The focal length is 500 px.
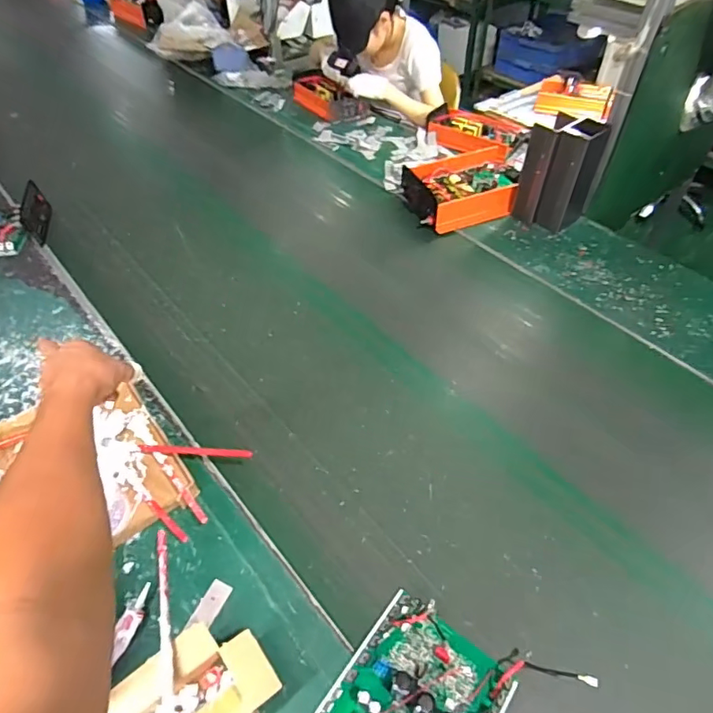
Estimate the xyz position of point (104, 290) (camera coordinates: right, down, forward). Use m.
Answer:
(-0.558, -0.146, 1.126)

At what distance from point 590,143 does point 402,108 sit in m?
0.688

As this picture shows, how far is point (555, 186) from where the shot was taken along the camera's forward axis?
115.0cm

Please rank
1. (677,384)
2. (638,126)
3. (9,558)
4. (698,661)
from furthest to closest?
(638,126) → (677,384) → (698,661) → (9,558)

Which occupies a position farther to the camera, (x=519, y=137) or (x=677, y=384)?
(x=519, y=137)

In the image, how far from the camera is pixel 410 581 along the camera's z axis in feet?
2.344

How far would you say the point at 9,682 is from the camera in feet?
0.731

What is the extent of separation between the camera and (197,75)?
1898mm

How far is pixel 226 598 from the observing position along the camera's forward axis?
2.269 feet

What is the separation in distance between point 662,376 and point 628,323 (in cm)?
12.6

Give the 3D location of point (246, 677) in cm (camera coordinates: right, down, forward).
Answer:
(-12.9, 37.8, 58.8)

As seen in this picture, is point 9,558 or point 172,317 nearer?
point 9,558

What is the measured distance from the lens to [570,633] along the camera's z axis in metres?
0.668

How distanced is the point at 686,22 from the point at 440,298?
2.367 ft

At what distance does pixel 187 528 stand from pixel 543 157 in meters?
1.050

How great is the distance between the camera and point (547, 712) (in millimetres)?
598

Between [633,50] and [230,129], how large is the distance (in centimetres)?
133.8

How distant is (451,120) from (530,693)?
1.473 metres

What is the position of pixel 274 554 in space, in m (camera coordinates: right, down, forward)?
(-0.120, 0.290, 0.732)

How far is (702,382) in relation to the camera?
957 millimetres

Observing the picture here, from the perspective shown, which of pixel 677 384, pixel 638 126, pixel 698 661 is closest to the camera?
pixel 698 661

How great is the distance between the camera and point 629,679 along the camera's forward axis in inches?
24.74

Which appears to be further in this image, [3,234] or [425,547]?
[3,234]
